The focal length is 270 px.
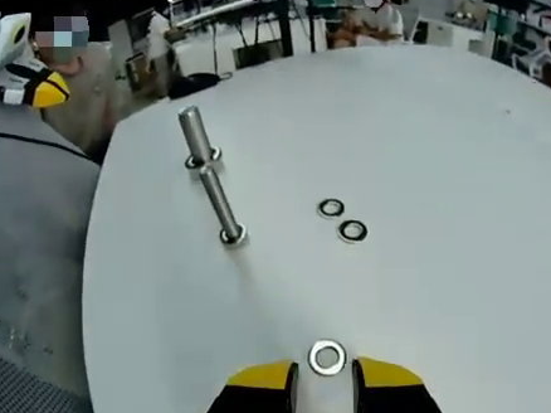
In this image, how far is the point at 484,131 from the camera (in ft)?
0.814

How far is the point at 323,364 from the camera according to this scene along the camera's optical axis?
0.112m

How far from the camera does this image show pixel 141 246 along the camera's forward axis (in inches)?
7.91

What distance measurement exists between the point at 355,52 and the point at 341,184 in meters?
0.569

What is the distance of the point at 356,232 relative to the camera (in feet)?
0.558

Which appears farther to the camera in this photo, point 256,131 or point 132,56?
point 132,56

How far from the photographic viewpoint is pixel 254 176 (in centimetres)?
23.6

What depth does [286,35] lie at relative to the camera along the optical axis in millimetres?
769

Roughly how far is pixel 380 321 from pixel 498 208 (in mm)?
144

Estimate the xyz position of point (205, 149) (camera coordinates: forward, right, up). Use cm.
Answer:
(23.6, -6.4, 5.3)

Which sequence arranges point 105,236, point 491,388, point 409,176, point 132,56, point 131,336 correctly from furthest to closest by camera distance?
point 132,56 → point 105,236 → point 409,176 → point 131,336 → point 491,388

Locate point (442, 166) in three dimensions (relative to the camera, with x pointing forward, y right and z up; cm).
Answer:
(20.6, 14.8, 4.1)

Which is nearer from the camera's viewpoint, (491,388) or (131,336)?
(491,388)

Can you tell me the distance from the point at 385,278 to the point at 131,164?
0.333 m

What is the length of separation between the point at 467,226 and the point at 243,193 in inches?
6.96

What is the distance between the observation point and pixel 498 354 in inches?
3.48

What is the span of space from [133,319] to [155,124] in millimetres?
365

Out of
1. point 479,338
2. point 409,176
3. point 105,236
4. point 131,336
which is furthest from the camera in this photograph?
point 105,236

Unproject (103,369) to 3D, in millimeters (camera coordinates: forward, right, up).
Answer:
(125, -120, -100)

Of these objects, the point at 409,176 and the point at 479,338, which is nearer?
the point at 479,338

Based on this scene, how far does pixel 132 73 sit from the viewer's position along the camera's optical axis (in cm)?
386.9

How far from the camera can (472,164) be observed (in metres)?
0.204

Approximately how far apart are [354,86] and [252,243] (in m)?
0.327
